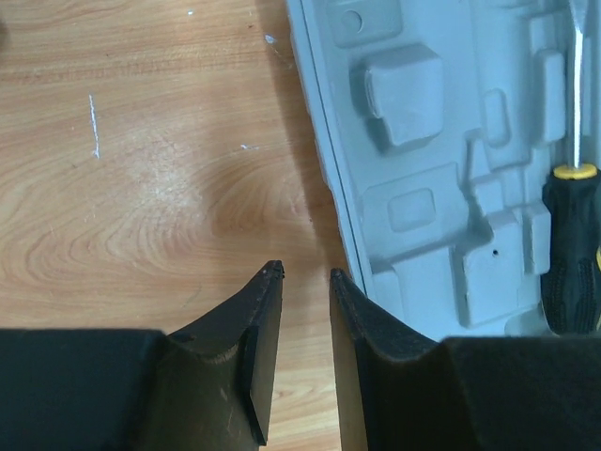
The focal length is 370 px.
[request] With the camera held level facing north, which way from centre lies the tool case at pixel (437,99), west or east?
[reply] east
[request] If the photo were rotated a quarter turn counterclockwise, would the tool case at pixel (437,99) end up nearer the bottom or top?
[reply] top
